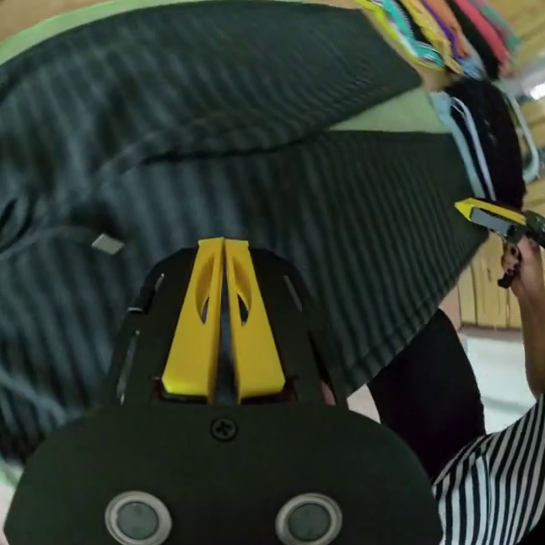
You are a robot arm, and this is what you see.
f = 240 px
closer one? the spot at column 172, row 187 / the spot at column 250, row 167 Pretty sure it's the spot at column 172, row 187.
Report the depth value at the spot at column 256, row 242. It's about 0.175m away.
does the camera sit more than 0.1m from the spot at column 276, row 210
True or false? true
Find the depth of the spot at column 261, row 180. That's 0.178m.
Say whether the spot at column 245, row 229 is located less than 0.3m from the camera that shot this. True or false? true
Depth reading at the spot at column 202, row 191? The spot at column 202, row 191 sits about 0.156m away.
